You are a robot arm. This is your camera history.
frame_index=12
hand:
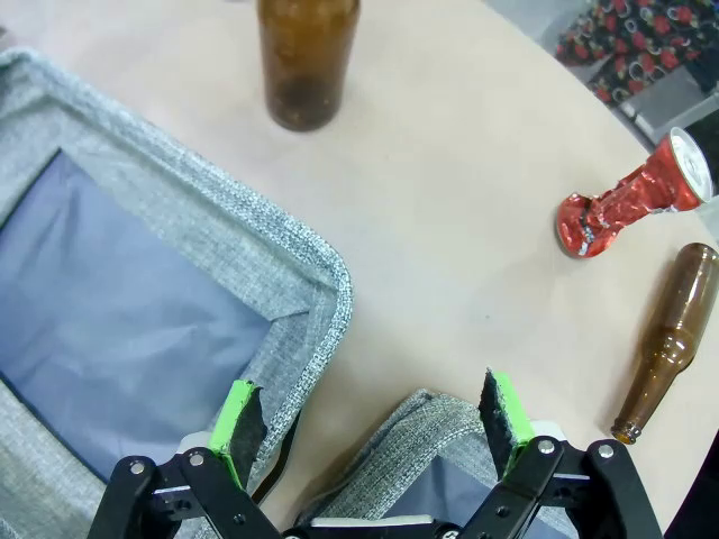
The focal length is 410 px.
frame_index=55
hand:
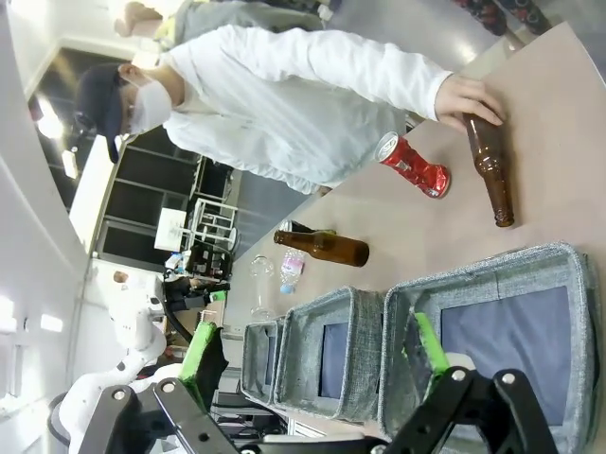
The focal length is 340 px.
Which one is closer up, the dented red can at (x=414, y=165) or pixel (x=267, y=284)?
The dented red can at (x=414, y=165) is the nearer one.
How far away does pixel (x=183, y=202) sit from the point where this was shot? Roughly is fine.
It's 6.88 meters away.
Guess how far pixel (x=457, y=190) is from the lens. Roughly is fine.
About 0.49 meters from the camera.
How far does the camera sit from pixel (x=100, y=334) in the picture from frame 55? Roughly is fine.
4.66 meters or so.
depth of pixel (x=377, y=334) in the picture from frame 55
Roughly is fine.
Close to 0.51 meters.
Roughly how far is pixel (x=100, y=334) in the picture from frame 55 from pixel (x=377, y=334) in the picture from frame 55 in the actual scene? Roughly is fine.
Straight line: 5.51 meters.
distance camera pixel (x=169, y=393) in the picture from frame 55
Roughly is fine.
Looks like 0.09 meters.
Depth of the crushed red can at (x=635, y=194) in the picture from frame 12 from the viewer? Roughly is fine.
It's 0.22 meters away.
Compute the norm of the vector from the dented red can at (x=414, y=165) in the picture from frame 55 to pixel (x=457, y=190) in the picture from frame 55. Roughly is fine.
About 0.08 meters.
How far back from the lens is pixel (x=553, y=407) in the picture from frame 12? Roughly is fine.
0.27 meters.
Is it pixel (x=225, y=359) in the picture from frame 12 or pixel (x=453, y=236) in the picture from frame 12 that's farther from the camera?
Farther: pixel (x=453, y=236) in the picture from frame 12
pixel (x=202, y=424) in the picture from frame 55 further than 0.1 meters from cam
No
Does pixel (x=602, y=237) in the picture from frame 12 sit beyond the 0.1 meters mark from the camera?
Yes
